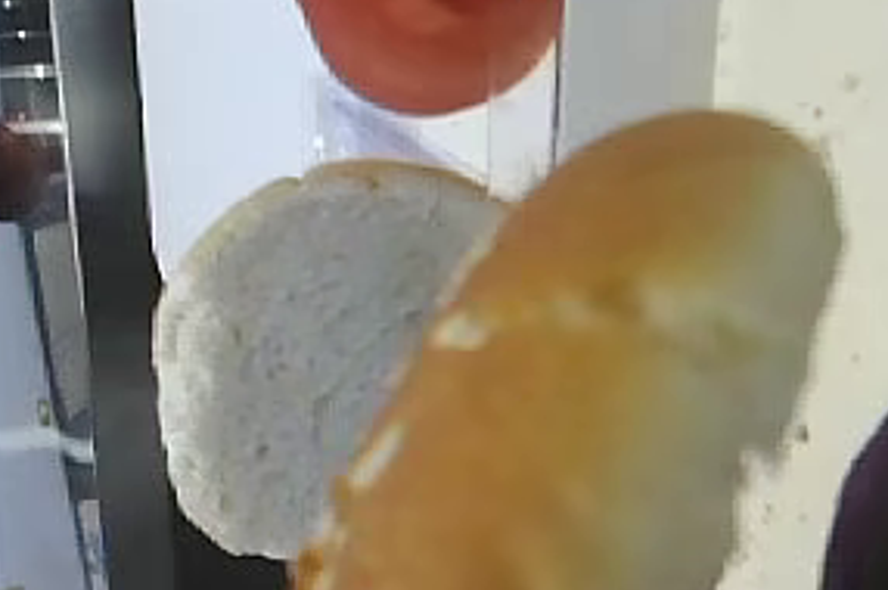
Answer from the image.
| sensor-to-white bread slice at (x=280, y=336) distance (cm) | 28.2 |
